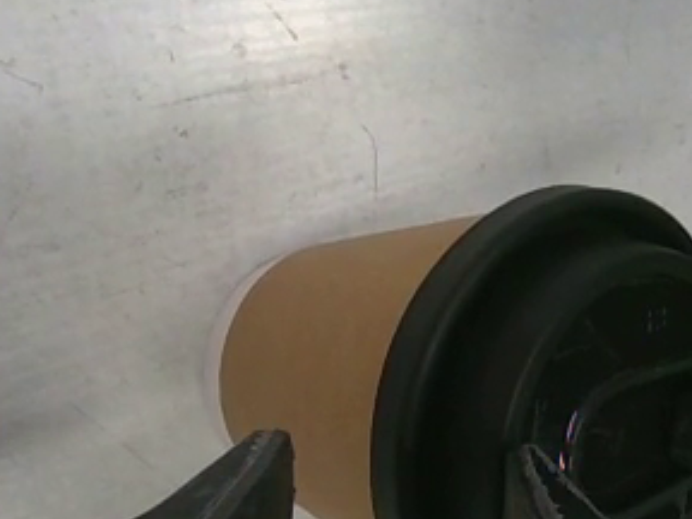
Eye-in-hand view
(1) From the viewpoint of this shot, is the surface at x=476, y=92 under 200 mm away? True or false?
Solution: false
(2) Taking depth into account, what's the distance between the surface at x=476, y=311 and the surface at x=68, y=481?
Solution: 112 mm
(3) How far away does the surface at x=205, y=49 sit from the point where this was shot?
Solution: 233 mm
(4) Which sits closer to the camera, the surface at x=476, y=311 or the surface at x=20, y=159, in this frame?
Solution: the surface at x=476, y=311
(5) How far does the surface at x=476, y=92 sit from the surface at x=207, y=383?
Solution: 118 mm
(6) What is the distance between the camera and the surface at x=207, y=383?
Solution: 235 mm
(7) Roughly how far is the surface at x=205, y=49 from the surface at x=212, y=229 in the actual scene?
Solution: 43 mm
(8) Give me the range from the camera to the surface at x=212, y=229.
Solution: 235 mm
